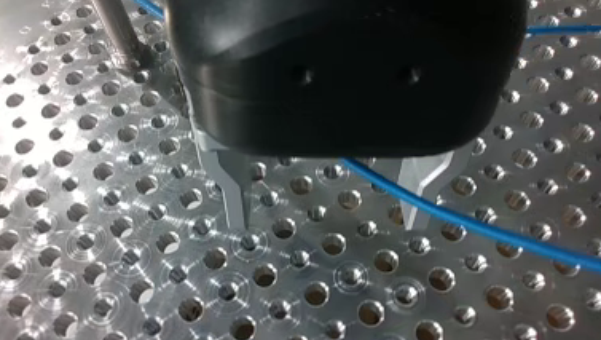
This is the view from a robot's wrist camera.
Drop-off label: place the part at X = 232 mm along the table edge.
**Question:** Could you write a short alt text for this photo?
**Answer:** A two-fingered gripper above a perforated metal table with a blue cable.

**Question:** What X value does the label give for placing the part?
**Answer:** 232 mm

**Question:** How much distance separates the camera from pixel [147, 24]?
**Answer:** 24.5 cm.

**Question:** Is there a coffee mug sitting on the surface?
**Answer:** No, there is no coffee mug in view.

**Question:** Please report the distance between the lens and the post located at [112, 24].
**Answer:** 21.0 cm.

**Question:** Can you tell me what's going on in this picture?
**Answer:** A black gripper with two metal fingers is held over a shiny metal surface full of holes, with a blue cable running across the view.

